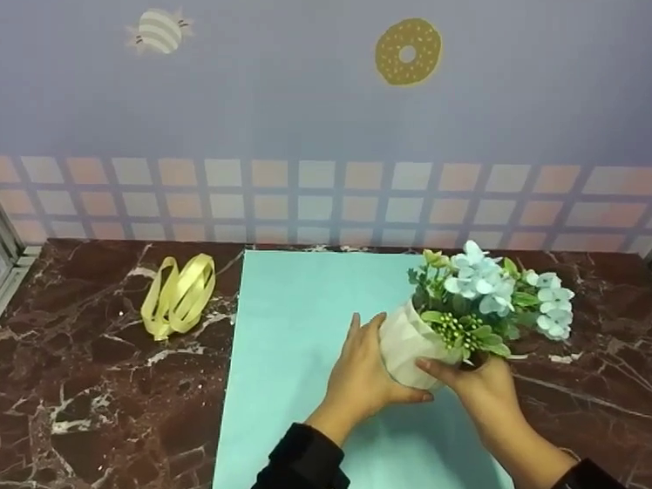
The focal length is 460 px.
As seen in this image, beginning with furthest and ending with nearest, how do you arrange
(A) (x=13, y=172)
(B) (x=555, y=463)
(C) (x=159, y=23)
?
1. (A) (x=13, y=172)
2. (C) (x=159, y=23)
3. (B) (x=555, y=463)

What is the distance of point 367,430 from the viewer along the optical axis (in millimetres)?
604

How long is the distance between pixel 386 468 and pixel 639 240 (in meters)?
0.64

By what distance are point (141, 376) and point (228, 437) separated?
16.6cm

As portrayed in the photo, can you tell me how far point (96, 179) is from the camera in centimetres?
75.9

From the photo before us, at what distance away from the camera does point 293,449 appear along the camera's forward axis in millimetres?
452

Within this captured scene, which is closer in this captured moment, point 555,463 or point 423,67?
point 555,463

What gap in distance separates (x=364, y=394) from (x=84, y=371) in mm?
415

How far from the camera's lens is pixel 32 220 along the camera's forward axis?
817mm

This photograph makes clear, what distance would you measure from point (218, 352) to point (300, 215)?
286 mm

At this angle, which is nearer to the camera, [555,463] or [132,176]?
[555,463]

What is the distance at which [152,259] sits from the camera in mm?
816

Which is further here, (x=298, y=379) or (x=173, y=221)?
(x=173, y=221)

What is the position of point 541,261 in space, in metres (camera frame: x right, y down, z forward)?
(0.386, 0.033, 0.871)

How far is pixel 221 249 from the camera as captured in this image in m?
0.84

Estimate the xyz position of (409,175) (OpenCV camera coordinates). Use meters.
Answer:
(0.135, -0.113, 0.777)

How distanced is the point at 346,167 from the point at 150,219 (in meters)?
0.37

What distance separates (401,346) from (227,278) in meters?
0.36

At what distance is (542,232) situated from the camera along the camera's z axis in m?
0.87

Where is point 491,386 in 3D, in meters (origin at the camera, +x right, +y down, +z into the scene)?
(0.178, 0.155, 0.509)

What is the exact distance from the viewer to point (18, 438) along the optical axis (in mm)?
552

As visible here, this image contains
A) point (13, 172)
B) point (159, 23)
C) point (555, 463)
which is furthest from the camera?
point (13, 172)

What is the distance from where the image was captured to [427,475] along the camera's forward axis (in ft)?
1.85
